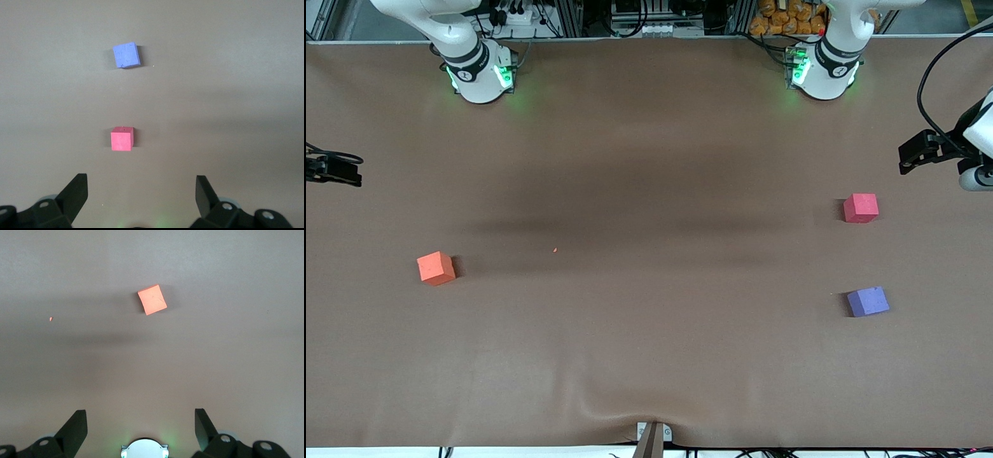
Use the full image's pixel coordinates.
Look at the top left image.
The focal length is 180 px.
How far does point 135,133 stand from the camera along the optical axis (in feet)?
2.014

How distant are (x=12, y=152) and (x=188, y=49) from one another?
691mm

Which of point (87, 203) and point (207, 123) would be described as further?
point (87, 203)

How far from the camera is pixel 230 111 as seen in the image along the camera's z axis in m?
0.587

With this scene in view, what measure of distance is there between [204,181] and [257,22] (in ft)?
1.869

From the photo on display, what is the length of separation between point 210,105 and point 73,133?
46.4 centimetres

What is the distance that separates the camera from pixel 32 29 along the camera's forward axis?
0.552 meters

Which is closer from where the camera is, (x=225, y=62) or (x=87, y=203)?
(x=225, y=62)

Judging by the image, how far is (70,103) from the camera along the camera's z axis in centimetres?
59.9

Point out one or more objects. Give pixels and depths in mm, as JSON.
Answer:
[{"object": "pinkish-red cube", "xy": [122, 139], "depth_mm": 560}, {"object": "purple cube", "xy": [126, 55], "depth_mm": 505}]

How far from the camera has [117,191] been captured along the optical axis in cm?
66.4

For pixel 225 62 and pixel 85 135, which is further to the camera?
pixel 85 135

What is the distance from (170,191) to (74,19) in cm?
64.2

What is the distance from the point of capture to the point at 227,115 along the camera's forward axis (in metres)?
0.590

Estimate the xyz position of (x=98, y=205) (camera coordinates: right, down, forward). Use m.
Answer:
(-0.204, 0.331, 0.681)

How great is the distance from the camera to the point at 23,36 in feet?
1.829

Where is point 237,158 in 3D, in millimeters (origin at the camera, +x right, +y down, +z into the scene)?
(285, 142, 620)

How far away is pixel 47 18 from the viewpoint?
21.42 inches
